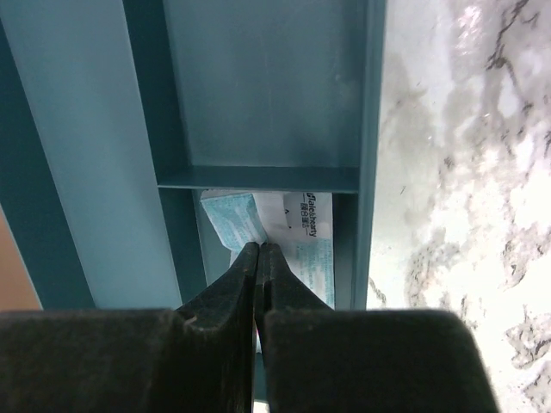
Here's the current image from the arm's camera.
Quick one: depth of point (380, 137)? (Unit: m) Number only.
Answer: 0.128
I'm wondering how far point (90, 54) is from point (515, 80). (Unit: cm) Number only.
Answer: 15.9
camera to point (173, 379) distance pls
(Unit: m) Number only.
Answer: 0.031
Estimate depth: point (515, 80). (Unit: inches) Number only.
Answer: 4.4
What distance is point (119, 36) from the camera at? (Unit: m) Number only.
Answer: 0.132
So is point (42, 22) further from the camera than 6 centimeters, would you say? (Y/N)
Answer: Y.
